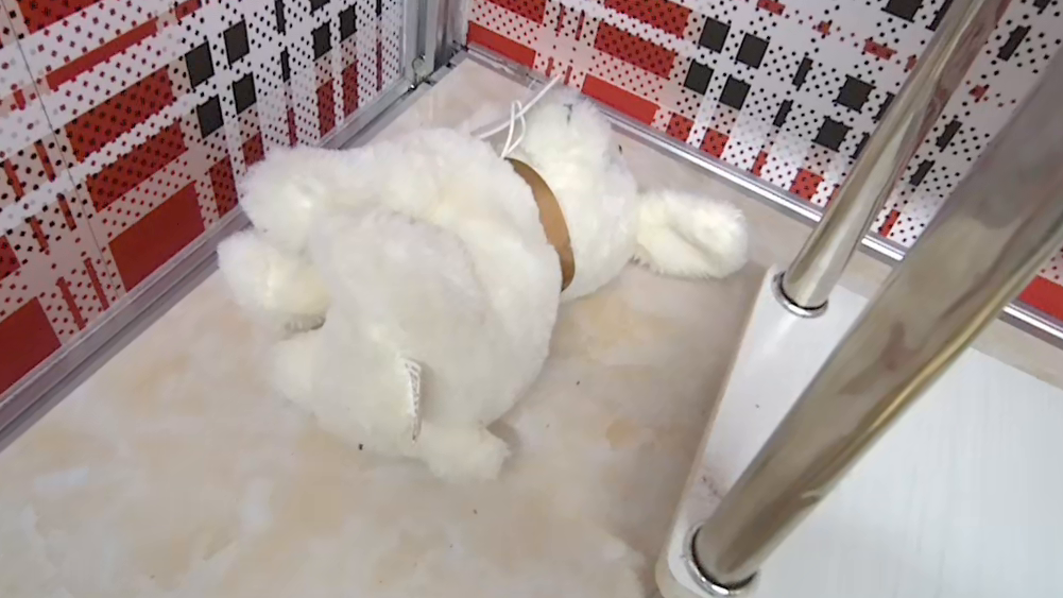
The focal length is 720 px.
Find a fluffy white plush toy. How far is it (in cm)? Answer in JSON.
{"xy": [414, 252], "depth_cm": 29.3}
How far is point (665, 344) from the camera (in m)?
0.437
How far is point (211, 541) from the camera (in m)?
0.326
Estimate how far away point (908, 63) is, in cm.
49.7
